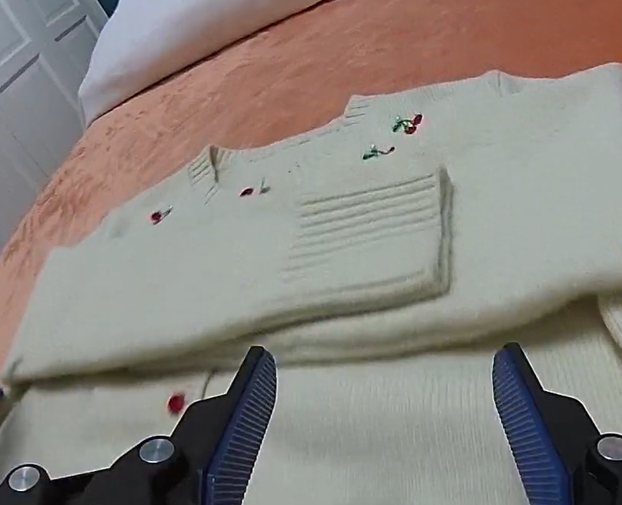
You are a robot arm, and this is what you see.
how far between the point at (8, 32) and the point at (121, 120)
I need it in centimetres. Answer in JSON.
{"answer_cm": 104.9}
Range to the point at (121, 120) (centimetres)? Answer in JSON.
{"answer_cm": 80.4}
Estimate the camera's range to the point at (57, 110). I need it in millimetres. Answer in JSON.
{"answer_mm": 1516}
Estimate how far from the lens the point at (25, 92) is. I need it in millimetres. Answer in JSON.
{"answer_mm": 1382}
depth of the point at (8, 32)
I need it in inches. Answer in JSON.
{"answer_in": 51.8}
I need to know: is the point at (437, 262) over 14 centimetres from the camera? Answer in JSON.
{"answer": true}
